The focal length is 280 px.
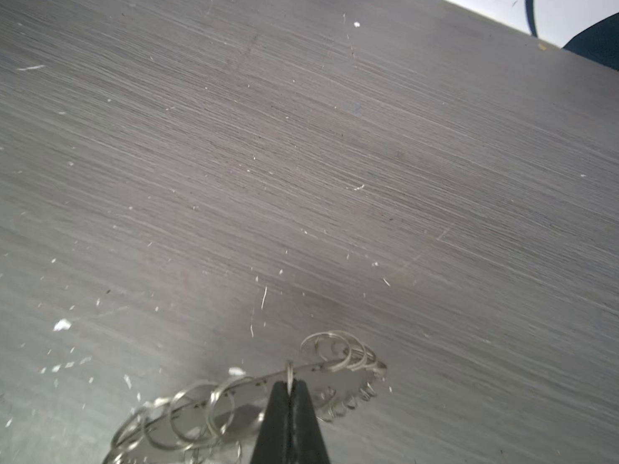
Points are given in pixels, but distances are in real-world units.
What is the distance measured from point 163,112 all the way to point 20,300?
0.192 m

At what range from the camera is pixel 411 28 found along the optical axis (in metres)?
0.376

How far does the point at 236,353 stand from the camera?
0.713 ft

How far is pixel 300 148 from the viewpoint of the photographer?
0.941 feet

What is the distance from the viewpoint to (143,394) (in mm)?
197

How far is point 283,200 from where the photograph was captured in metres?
0.265

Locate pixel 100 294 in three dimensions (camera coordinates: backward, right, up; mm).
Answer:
(-211, -167, -47)

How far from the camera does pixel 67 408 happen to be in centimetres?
18.5

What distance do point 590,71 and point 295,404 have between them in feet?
1.835

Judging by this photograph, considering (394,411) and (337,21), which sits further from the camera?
(337,21)

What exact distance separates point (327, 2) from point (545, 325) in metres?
0.415

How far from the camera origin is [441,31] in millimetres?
384

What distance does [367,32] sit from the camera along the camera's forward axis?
1.175ft

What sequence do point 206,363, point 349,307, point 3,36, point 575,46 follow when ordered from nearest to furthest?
point 206,363
point 349,307
point 3,36
point 575,46

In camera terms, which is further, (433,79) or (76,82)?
(433,79)

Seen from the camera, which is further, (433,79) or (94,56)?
(433,79)

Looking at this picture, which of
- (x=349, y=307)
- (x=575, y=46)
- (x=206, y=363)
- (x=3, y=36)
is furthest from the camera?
(x=575, y=46)

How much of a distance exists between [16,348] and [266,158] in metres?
0.243

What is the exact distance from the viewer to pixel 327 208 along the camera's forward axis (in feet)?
0.889

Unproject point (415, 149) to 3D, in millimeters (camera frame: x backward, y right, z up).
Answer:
(-313, 112, 83)

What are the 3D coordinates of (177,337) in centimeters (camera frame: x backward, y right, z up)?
(-21.3, -10.4, -7.7)

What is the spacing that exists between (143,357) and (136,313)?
32 millimetres

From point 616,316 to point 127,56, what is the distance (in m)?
0.548
